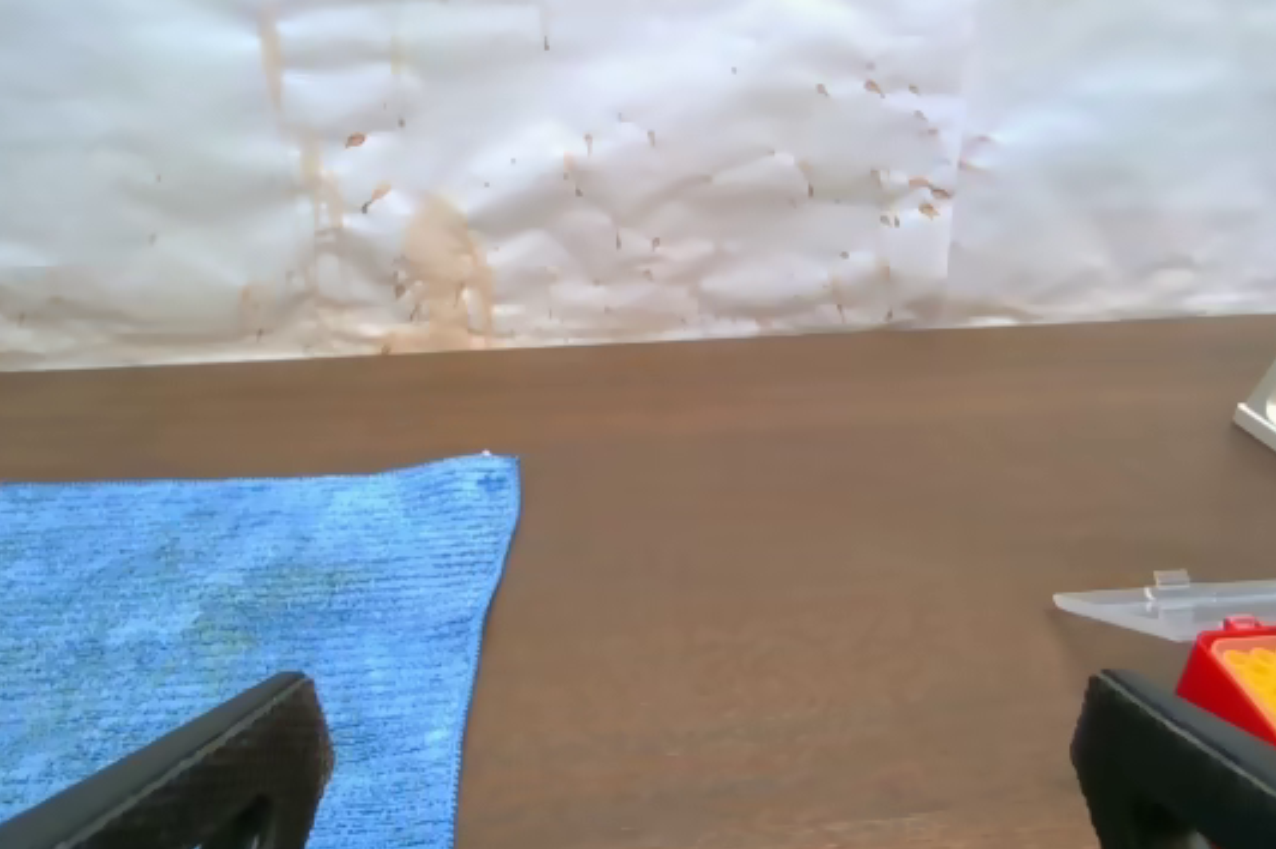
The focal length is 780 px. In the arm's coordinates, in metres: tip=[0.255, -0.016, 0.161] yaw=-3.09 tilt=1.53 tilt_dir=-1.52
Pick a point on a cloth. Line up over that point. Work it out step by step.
Cloth: pixel (130, 595)
Where the gripper would land: below the image
Gap right in the image ~ -0.274 m
Gap up in the image ~ 0.195 m
Image right, in the arm's axes = (cos(yaw), sin(yaw)) = (cos(-3.09), sin(-3.09)) = (-0.999, -0.052)
Image up, in the arm's axes = (-sin(yaw), cos(yaw)) = (0.052, -0.999)
Move = gap right * image right + gap up * image up = -0.274 * (-0.999, -0.052) + 0.195 * (0.052, -0.999) = (0.284, -0.181) m
New position = tip + move = (0.255, -0.016) + (0.284, -0.181) = (0.539, -0.197) m
Length of the move = sqrt(0.284**2 + (-0.181)**2) = 0.337 m
Lined up before the move (within 0.02 m)? 0.337 >= 0.02, so no
